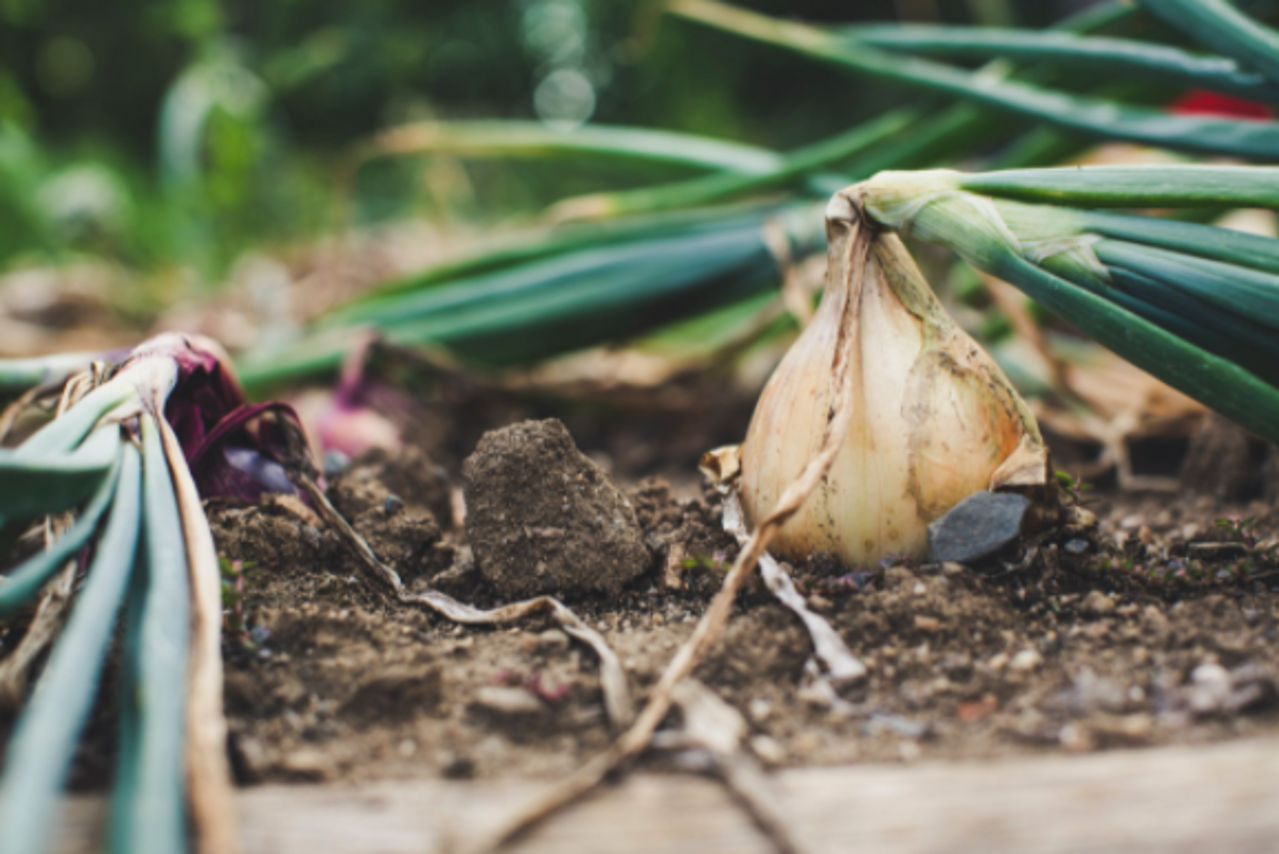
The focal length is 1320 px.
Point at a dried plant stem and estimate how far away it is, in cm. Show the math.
Location: (487, 618)
Edges: (302, 485), (629, 684)
Size in the image = sqrt((629 - 302)^2 + (684 - 485)^2) = 383 px
Actual size ≈ 9.3 cm
Distance from the camera = focal length * actual size / size in the image = 1320 * 9.3 / 383 = 32.1 cm
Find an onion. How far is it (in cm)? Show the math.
Location: (895, 410)
Edges: (859, 193), (872, 560)
Size in the image = sqrt((872 - 859)^2 + (560 - 193)^2) = 367 px
Actual size ≈ 9.4 cm
Distance from the camera = focal length * actual size / size in the image = 1320 * 9.4 / 367 = 33.8 cm
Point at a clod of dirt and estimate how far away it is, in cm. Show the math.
Location: (547, 516)
Edges: (476, 448), (622, 585)
Size in the image = sqrt((622 - 476)^2 + (585 - 448)^2) = 200 px
Actual size ≈ 5.4 cm
Distance from the camera = focal length * actual size / size in the image = 1320 * 5.4 / 200 = 35.6 cm
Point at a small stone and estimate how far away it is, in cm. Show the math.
Location: (976, 527)
Edges: (932, 549), (1030, 503)
Size in the image = sqrt((1030 - 932)^2 + (549 - 503)^2) = 108 px
Actual size ≈ 2.7 cm
Distance from the camera = focal length * actual size / size in the image = 1320 * 2.7 / 108 = 33.0 cm
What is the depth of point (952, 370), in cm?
33.6
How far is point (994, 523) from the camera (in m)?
0.326
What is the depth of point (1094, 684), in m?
0.292
